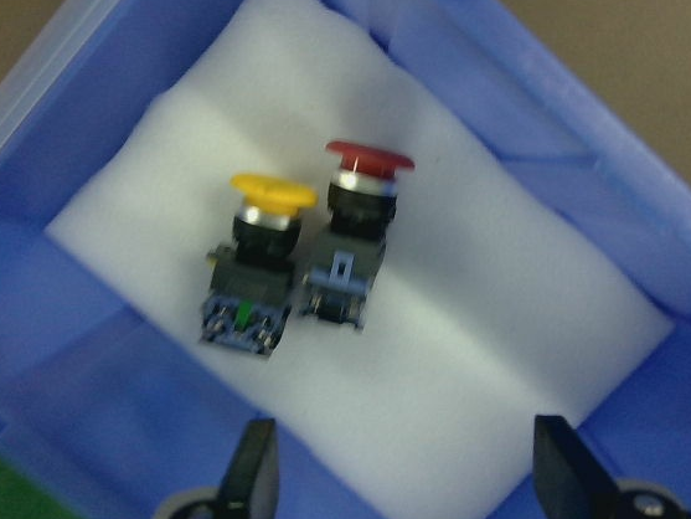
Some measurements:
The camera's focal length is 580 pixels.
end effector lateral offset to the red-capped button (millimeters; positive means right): -8
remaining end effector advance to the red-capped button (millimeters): 89
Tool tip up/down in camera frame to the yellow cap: up
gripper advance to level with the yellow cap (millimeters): 84
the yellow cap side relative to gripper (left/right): left
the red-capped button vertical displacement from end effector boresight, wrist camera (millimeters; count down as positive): -79
